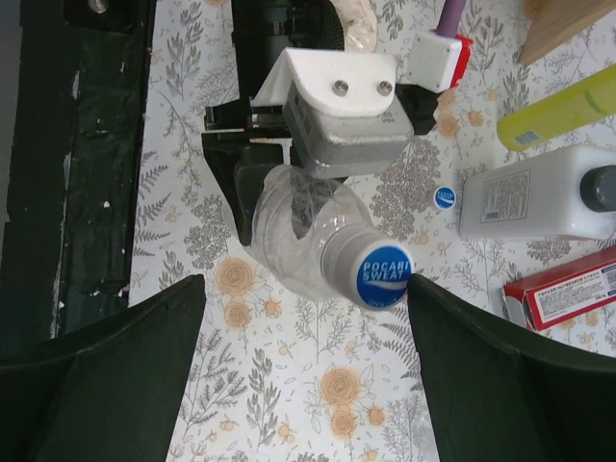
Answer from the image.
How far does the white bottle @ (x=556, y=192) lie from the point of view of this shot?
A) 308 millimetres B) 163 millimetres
A)
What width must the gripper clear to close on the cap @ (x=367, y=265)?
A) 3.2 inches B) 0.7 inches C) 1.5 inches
C)
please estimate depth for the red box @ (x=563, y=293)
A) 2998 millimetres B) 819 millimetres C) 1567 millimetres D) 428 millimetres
D)
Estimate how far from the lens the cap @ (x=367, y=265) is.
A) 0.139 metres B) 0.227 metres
A)
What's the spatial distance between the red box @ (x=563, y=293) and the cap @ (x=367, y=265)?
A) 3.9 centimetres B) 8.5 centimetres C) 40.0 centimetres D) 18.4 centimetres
C)
